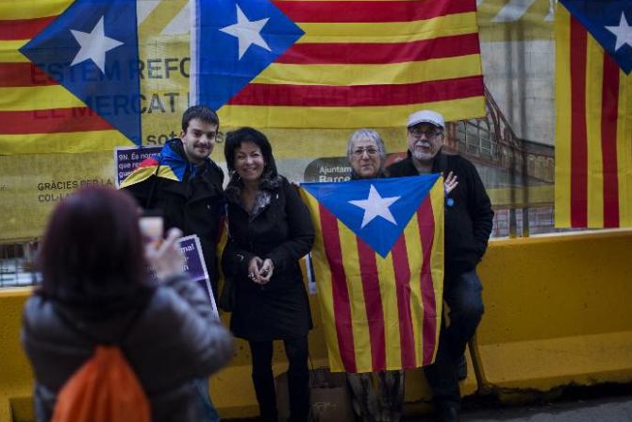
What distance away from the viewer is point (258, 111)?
622 centimetres

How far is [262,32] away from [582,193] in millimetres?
2649

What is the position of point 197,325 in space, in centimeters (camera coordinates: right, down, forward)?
(-34, 33, 254)

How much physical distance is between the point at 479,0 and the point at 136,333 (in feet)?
16.3

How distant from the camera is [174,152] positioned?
17.2 ft

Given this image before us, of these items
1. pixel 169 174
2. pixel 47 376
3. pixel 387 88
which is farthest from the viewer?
pixel 387 88

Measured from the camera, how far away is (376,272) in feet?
18.8

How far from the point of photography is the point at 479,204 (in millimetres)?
6018

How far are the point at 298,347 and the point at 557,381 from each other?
2.07 meters

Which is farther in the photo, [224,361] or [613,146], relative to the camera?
[613,146]

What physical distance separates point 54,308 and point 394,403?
368cm

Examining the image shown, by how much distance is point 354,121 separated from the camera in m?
6.37

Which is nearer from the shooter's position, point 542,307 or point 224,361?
point 224,361

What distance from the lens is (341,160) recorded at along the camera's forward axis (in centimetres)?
644

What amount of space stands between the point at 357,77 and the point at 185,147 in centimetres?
163

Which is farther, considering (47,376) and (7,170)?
(7,170)

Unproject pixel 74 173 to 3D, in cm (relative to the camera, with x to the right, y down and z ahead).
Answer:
(-165, -26, 597)

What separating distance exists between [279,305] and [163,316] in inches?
119

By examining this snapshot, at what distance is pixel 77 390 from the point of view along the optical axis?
230 centimetres

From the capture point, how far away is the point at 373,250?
5.74 meters

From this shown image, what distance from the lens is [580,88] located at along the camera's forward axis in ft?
21.9

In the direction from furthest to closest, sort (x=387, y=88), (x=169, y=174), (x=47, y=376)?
(x=387, y=88), (x=169, y=174), (x=47, y=376)

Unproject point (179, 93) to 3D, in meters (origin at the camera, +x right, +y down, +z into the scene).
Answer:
(-0.95, -0.82, 6.15)
